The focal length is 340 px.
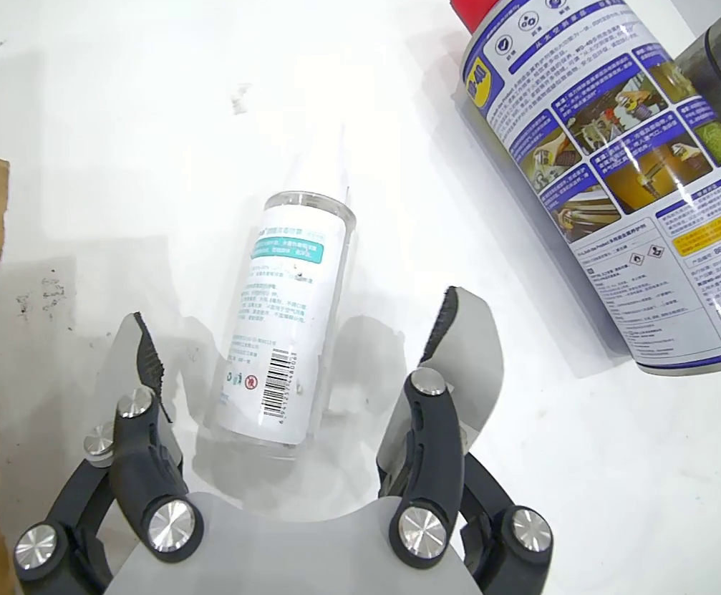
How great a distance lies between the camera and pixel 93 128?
154 millimetres

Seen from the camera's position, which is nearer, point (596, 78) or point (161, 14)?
point (596, 78)

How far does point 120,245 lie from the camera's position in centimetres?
14.7

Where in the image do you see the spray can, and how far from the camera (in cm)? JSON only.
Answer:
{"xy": [614, 171], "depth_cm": 12.7}

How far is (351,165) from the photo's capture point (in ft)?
0.565

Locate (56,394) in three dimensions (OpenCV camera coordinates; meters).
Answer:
(-0.132, 0.042, 0.131)

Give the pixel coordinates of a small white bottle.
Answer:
(285, 315)

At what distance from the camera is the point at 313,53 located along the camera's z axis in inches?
7.15

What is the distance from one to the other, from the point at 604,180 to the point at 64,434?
23.5 cm

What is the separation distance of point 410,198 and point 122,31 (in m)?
0.186

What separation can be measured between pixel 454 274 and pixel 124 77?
200 millimetres

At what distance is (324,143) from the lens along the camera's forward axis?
0.168 metres

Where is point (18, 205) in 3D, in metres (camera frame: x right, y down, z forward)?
(-0.167, -0.045, 0.141)

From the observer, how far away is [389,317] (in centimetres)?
16.1

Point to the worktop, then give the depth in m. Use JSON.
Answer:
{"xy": [156, 69], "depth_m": 0.166}

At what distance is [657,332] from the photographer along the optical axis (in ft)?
0.438

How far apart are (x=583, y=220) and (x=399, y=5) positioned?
0.164 meters

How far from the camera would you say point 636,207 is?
125mm
